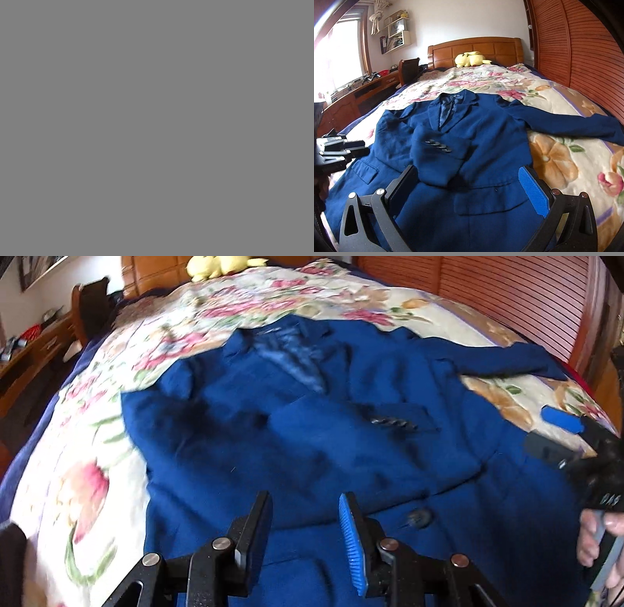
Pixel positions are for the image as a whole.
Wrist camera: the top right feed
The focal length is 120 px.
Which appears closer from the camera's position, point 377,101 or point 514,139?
point 514,139

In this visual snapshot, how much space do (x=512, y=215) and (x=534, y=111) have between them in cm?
30.4

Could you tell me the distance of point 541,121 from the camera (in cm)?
30.0

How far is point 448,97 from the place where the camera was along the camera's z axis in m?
0.503

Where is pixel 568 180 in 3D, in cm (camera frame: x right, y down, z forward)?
(19.7, 9.5, 16.6)

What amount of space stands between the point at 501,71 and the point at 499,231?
1233 mm

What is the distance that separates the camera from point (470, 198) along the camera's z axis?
0.167 m

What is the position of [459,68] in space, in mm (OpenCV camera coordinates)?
(-119, -766, 1282)

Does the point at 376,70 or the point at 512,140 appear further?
the point at 376,70

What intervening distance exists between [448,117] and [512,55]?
1581 millimetres

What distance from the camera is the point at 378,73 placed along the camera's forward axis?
1160 millimetres

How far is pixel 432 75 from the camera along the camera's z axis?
4.153ft

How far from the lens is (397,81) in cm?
139.5

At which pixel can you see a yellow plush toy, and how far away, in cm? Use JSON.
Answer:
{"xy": [470, 58], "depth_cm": 124.1}

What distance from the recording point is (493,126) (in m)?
0.313

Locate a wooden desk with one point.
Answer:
(362,93)

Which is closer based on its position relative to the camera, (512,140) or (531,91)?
(512,140)

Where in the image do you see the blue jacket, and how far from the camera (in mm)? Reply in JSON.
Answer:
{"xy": [478, 147], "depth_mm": 257}

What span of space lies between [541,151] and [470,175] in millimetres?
172

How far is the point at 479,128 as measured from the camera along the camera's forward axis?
1.015 ft

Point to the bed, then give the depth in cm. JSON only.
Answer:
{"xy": [556, 154], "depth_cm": 22.8}
